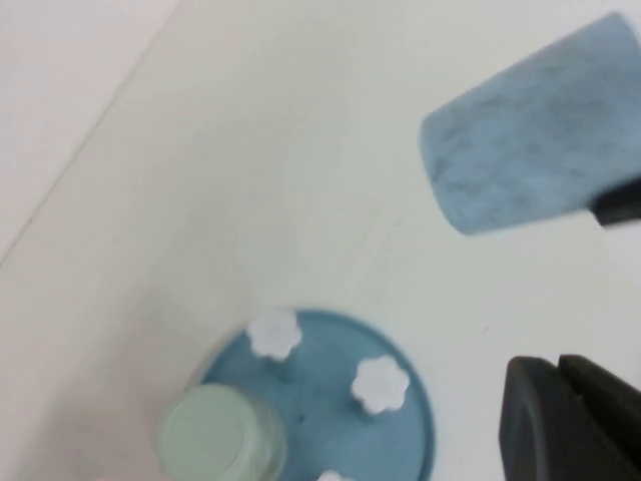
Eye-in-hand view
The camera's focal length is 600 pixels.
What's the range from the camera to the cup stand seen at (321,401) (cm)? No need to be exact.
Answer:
48 centimeters.
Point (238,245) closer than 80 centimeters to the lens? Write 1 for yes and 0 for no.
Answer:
1
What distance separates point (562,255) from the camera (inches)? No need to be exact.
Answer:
21 inches.
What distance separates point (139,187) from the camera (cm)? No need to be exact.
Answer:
57 centimeters.
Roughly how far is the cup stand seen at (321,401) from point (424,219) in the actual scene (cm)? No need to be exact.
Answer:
19 centimeters.
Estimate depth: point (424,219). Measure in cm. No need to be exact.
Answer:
54 centimeters.
